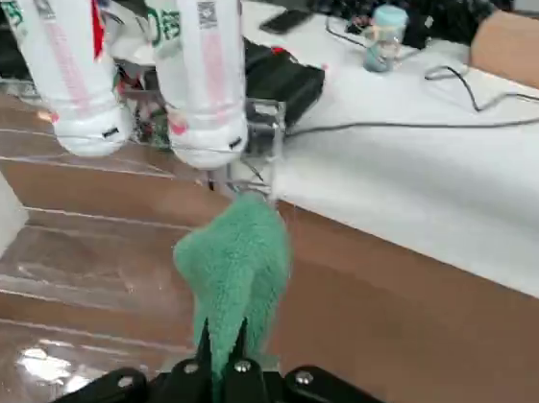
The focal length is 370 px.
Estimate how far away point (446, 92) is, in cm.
74.2
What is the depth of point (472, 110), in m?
0.699
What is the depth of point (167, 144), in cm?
34.0
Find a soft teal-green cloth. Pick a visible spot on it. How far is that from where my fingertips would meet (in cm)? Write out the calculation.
Where the fingertips would meet: pixel (228, 333), depth: about 15.6 cm
Soft teal-green cloth: pixel (233, 261), depth: about 14.8 cm
Ahead = object depth - fingertip depth = 14.8 - 15.6 = -0.8 cm
Right of the fingertips: about 0.2 cm
Down from the fingertips: about -3.1 cm
Total distance = sqrt(ahead^2 + right^2 + down^2) = sqrt((-0.8)^2 + 0.2^2 + (-3.1)^2) = 3.2 cm
